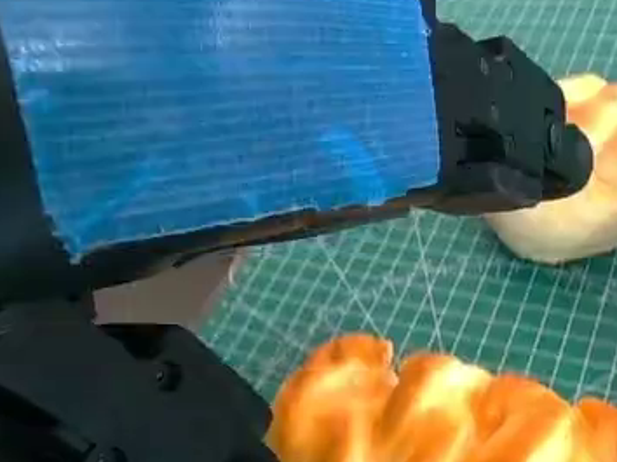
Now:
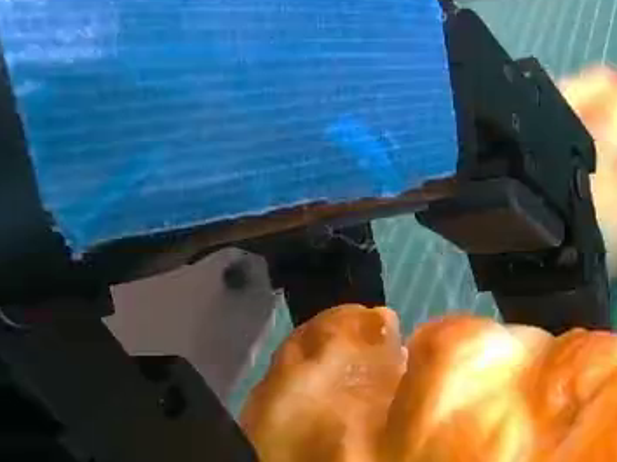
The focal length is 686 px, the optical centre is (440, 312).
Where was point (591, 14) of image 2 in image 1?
[592, 1]
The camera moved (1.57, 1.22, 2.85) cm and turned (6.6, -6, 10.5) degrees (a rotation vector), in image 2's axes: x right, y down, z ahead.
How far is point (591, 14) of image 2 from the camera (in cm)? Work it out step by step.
Same point in image 1: (592, 1)
Lens distortion: small
With the camera's turn undone = (592, 1) rotated by (-6.6, 6, -10.5) degrees = (608, 57)
Disparity in y = 57 − 14 = 43 px
Pixels from centre = 57 − 312 = -255 px
Depth = (focal length × move down − pixels from centre × move ahead) ÷ disparity = (686 × 1.22 − (-255) × 2.85) ÷ 43 = (836.92 − (-726.75)) ÷ 43 = 1563.67 ÷ 43 = 36.4 cm
